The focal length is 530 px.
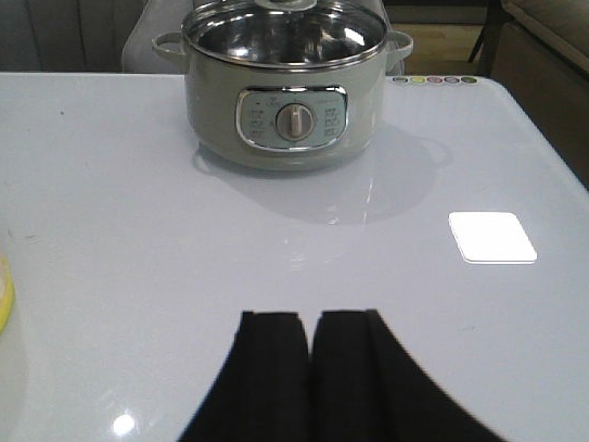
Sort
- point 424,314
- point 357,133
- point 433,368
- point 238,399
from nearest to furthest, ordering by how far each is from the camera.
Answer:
point 238,399 < point 433,368 < point 424,314 < point 357,133

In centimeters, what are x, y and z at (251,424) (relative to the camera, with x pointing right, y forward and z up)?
(-0.7, 8.2, -3.1)

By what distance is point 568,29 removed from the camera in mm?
1336

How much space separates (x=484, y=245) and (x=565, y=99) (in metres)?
0.97

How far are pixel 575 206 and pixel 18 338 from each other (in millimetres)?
572

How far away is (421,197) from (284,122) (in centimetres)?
18.0

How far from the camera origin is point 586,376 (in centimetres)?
42.5

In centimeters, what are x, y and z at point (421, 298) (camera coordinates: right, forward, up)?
(11.5, 48.4, -7.0)

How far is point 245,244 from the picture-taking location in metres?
0.54

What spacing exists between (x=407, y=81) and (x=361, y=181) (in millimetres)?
300

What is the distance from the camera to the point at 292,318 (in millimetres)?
114

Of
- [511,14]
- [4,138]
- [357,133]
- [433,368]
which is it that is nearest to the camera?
[433,368]

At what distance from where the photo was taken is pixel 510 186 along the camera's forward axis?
62.9 centimetres

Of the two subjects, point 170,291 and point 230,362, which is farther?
point 170,291

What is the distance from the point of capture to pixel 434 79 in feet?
2.82

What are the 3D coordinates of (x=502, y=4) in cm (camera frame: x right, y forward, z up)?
(63.7, 161.8, 66.0)

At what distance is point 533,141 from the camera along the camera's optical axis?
71.2 cm

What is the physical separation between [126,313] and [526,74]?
4.622 feet

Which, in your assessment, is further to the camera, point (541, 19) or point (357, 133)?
point (541, 19)

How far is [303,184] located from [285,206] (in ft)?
0.16

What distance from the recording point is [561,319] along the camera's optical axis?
470 mm

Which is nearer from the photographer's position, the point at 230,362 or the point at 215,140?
the point at 230,362

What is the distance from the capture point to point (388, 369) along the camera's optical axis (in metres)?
0.10
